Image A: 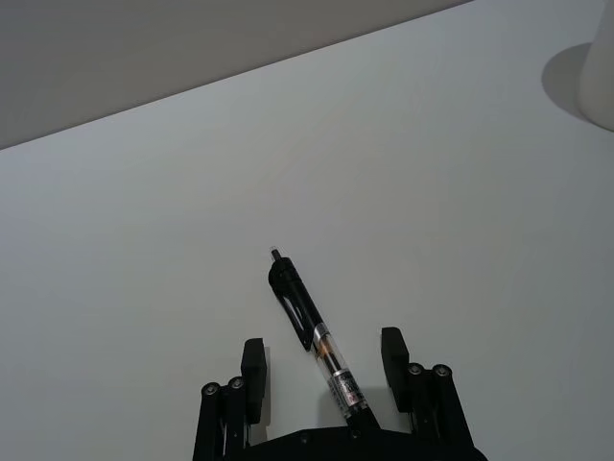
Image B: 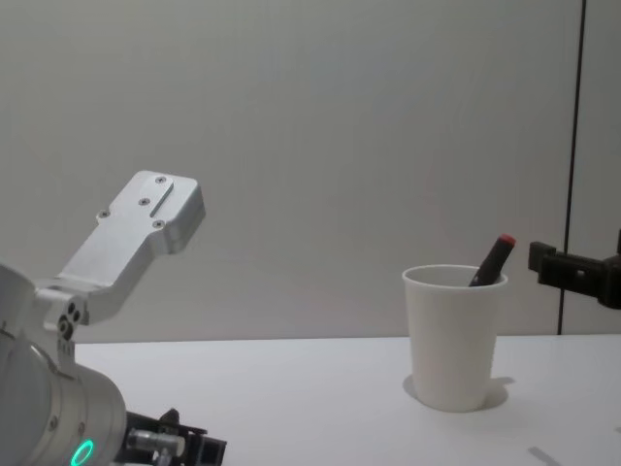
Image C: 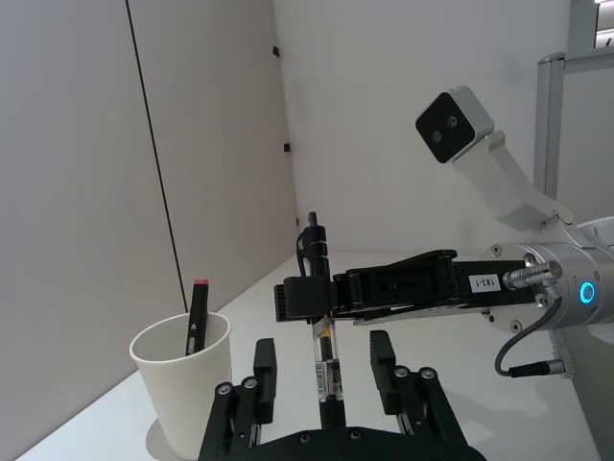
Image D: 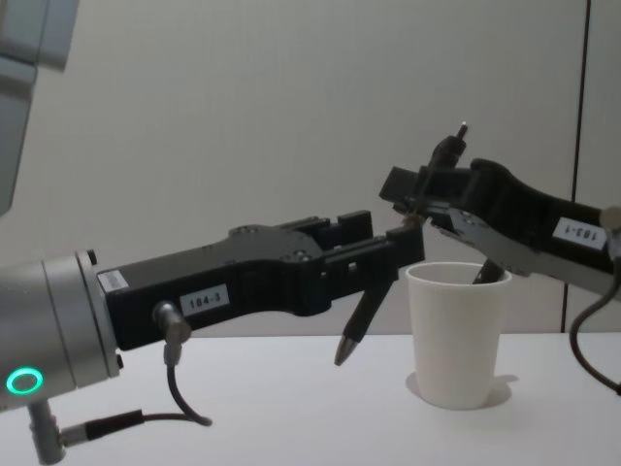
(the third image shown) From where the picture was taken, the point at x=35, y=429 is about 373 mm away.
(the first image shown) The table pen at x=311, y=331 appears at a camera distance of 176 mm.
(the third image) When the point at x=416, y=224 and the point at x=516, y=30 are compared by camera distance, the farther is the point at x=416, y=224.
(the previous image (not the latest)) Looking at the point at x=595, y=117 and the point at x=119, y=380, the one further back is the point at x=595, y=117.
